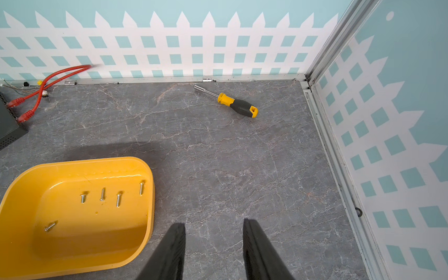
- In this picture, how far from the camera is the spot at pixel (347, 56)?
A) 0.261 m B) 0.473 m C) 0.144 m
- B
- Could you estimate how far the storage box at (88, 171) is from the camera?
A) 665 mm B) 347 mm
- B
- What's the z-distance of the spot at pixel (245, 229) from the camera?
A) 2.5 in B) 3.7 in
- B
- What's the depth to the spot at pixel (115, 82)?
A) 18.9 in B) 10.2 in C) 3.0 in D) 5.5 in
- A
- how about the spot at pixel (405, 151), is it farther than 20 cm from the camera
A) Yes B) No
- A
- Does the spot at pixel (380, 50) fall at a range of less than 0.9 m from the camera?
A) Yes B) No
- A
